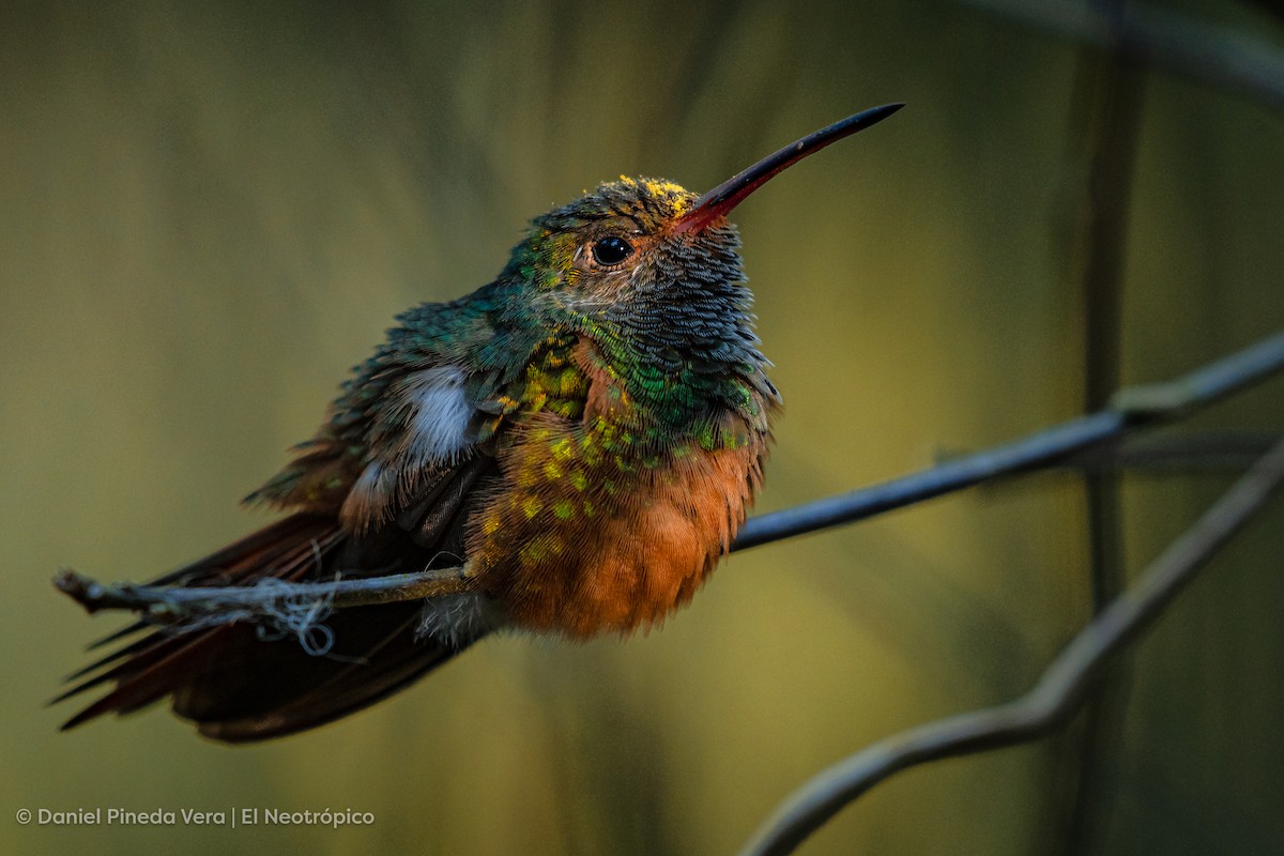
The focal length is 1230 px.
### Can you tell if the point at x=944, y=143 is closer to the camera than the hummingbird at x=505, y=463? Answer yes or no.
No.

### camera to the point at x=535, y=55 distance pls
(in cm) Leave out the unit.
11.4

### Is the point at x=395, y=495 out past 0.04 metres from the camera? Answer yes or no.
Yes.

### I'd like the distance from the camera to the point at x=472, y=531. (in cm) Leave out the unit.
9.1

